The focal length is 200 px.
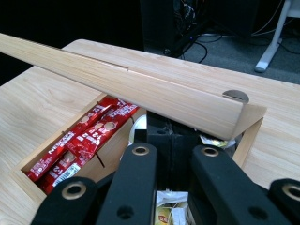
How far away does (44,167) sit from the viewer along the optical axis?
246mm

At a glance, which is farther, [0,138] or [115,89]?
[0,138]

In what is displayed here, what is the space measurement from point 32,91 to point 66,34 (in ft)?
2.72

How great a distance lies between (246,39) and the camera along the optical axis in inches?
59.52

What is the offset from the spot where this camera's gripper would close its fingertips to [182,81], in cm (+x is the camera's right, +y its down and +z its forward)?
(6.3, -7.5, 33.3)

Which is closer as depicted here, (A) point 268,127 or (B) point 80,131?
(B) point 80,131

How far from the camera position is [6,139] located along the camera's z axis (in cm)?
39.6

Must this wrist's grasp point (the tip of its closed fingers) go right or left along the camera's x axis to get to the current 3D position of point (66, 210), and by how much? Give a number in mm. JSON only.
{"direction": "left", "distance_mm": 28}

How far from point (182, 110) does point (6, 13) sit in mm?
1178

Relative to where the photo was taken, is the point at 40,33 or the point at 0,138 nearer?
the point at 0,138

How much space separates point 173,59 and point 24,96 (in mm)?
375

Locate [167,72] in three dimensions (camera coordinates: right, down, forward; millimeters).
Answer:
(40, -93, 475)

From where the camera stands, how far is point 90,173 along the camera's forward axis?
24.9 cm

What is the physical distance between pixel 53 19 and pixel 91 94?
897 mm

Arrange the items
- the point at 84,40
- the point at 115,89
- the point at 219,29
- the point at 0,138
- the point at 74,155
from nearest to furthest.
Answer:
the point at 115,89 < the point at 74,155 < the point at 0,138 < the point at 84,40 < the point at 219,29

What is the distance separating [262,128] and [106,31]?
133.3 cm

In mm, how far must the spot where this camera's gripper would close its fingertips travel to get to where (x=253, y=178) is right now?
225

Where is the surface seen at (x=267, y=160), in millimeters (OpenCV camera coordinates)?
(167, 69, 290)

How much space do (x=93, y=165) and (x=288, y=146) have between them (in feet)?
0.91

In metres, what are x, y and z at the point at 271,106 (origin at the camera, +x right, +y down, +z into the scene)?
(0.214, -0.011, 0.360)

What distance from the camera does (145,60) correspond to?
52.6 cm

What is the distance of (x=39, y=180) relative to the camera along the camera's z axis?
25.4 cm

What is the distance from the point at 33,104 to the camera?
1.518 feet

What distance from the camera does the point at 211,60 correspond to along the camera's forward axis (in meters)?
1.61

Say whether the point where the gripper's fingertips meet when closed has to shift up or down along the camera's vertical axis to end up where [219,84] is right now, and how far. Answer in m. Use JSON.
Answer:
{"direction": "up", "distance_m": 0.063}

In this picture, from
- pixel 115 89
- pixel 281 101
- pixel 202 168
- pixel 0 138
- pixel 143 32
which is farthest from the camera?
pixel 143 32

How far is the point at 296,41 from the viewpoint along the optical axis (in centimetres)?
163.5
